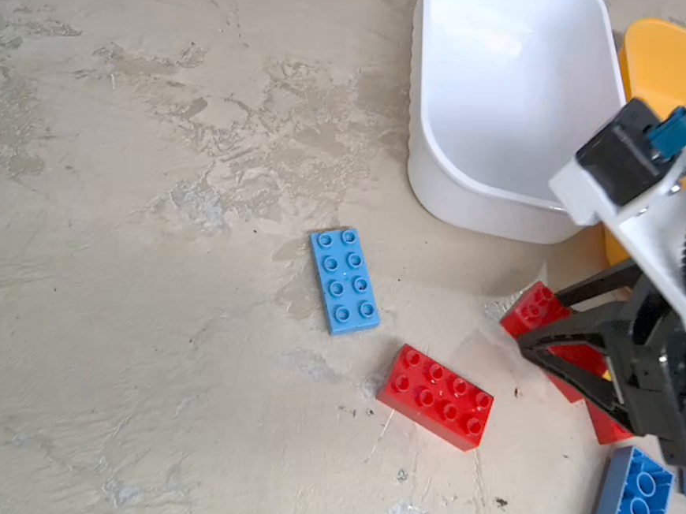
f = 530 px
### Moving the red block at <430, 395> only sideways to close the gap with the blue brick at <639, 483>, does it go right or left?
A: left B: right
B

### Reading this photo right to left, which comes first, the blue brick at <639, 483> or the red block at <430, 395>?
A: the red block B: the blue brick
B

